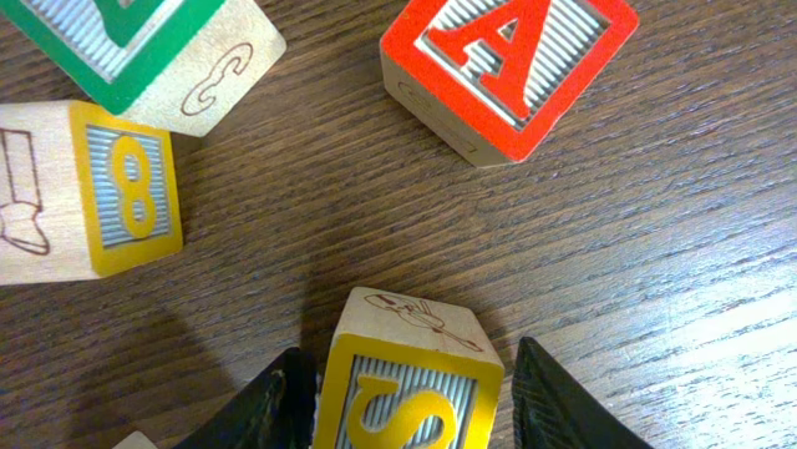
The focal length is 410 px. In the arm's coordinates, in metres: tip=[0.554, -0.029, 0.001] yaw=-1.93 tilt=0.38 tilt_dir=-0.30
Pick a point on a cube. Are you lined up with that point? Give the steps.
Cube: at (414, 378)
Spot straight below the gripper: (394, 368)
Offset right in the picture ~ 0.004 m
Offset up in the picture ~ 0.010 m (measured parallel to the ground, though from here the point appears below the landing spot)
Picture right, in the arm's axes = (cos(yaw), sin(yaw)) = (cos(-1.93), sin(-1.93)) = (-0.352, -0.936)
Picture up, in the arm's axes = (-sin(yaw), cos(yaw)) = (0.936, -0.352)
Move = offset right * picture right + offset up * picture up = 0.004 * (-0.352, -0.936) + 0.010 * (0.936, -0.352) = (0.008, -0.007) m
Target = tip + move = (0.554, -0.029) + (0.008, -0.007) = (0.562, -0.036) m
Distance to move = sqrt(0.008**2 + (-0.007)**2) = 0.011 m
Lined up (within 0.02 m)? 0.011 < 0.02, so yes
